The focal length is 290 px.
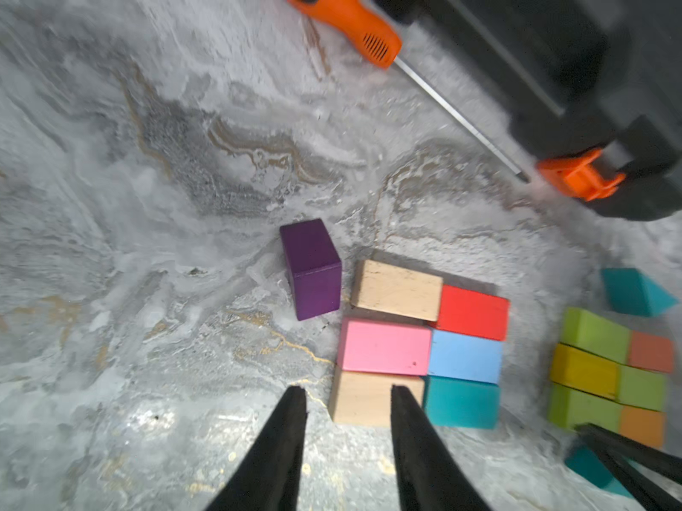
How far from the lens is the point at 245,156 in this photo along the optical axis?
0.595 ft

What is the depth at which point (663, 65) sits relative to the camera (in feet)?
0.569

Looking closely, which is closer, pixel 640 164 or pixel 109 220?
pixel 109 220

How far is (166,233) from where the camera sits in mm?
170

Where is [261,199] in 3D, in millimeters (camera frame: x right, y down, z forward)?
(-51, -34, 183)

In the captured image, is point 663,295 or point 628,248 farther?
point 628,248

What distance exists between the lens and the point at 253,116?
18.3 centimetres

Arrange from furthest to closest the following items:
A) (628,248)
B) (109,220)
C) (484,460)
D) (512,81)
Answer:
1. (628,248)
2. (484,460)
3. (512,81)
4. (109,220)

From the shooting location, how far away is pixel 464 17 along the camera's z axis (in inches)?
6.82

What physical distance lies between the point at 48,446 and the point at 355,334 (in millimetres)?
167

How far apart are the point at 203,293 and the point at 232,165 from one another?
7.5cm

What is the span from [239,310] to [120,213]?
3.27 inches

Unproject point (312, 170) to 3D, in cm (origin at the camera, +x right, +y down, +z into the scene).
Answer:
(-1.9, -5.5, 19.2)

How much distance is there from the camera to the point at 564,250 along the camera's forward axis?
0.815 feet

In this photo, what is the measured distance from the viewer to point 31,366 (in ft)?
0.504

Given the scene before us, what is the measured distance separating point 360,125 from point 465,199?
3.89 inches

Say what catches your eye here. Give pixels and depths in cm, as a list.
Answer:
- teal wedge (637,291): 23.8 cm
- orange-handled screwdriver (353,30): 18.5 cm
- purple wedge (312,270): 15.9 cm

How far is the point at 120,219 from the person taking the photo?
16.4 centimetres
